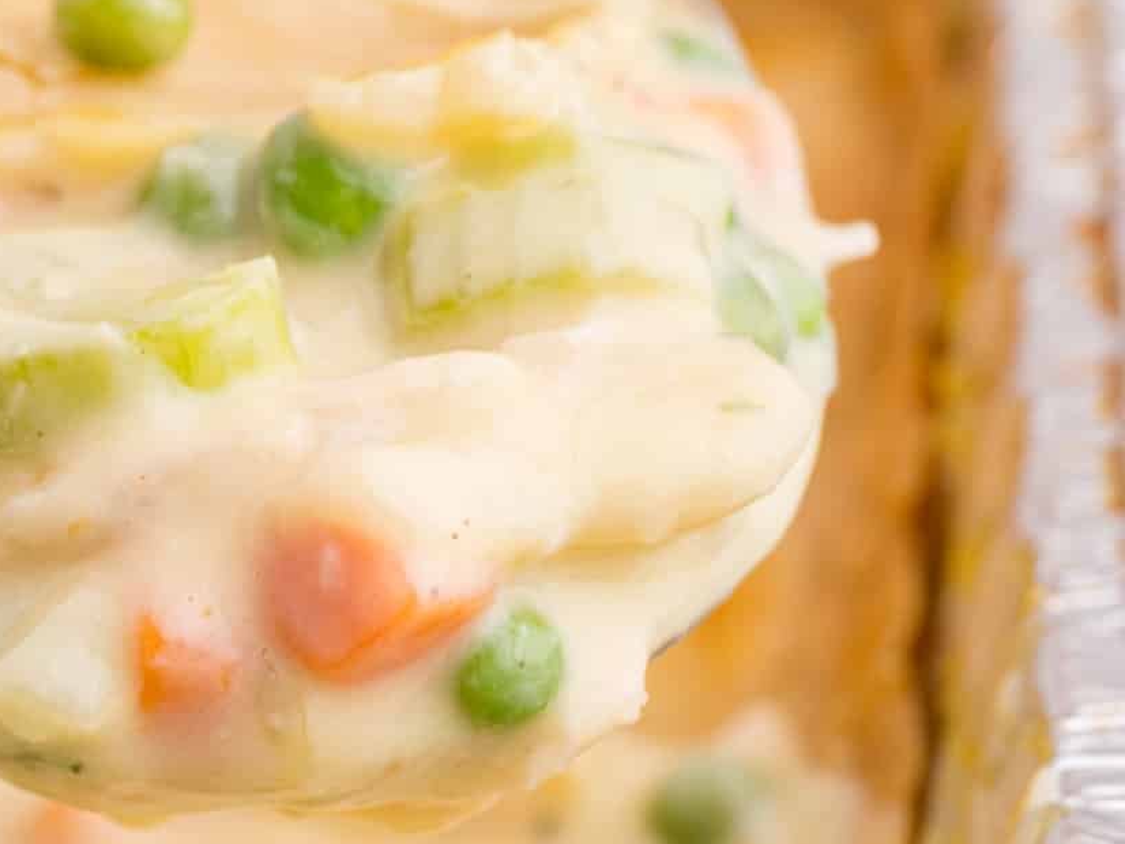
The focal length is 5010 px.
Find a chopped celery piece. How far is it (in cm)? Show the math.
Location: (557, 229)
Opposite edges: (391, 266), (723, 195)
Apparent span = sqrt((723 - 391)^2 + (266 - 195)^2) = 340 px
Actual span: about 2.1 cm
Depth = focal length * actual span / apparent span = 5010 * 2.1 / 340 = 30.9 cm
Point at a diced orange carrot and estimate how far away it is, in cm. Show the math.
Location: (352, 602)
Opposite edges: (263, 565), (452, 636)
Apparent span = sqrt((452 - 263)^2 + (636 - 565)^2) = 202 px
Actual span: about 1.1 cm
Depth = focal length * actual span / apparent span = 5010 * 1.1 / 202 = 27.3 cm
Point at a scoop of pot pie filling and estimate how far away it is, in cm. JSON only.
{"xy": [224, 342], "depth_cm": 29.4}
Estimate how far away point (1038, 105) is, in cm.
38.4
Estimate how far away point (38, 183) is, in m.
0.32
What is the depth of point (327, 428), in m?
0.29
